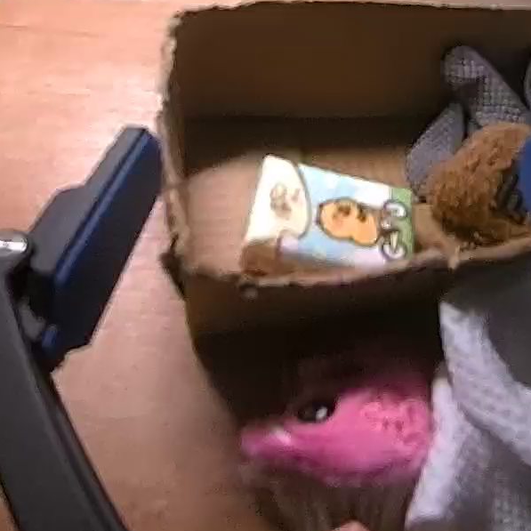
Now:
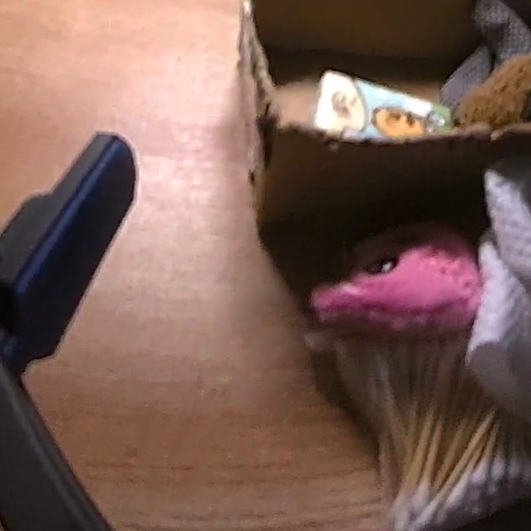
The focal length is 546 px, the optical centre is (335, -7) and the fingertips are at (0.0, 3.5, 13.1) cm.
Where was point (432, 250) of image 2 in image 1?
[374, 393]
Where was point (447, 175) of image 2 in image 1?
[400, 296]
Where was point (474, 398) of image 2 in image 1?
out of view
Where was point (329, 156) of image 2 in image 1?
[249, 300]
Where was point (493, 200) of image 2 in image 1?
[449, 338]
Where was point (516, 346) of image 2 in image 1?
[465, 509]
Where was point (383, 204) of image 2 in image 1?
[329, 321]
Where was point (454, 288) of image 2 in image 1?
[395, 445]
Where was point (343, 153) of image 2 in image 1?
[266, 297]
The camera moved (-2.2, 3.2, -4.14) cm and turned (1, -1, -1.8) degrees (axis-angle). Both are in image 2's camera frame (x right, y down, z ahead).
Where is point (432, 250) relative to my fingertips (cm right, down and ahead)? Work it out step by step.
In image 1: (374, 393)
Lens distortion: too large to triangulate
Depth ≈ 16.4 cm
Right of the camera ≈ 3.2 cm
Down from the camera ≈ 8.5 cm
Offset = (right, down, depth) - fingertips = (3.2, 8.5, 16.4) - (0.0, 3.5, 13.1) = (3.2, 5.0, 3.3) cm
Between the fingers? no
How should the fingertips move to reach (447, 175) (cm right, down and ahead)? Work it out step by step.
In image 1: (400, 296)
Lens distortion: too large to triangulate
Depth ≈ 19.6 cm
Right of the camera ≈ 4.3 cm
Down from the camera ≈ 6.9 cm
Offset = (right, down, depth) - fingertips = (4.3, 6.9, 19.6) - (0.0, 3.5, 13.1) = (4.3, 3.4, 6.5) cm
Between the fingers? no
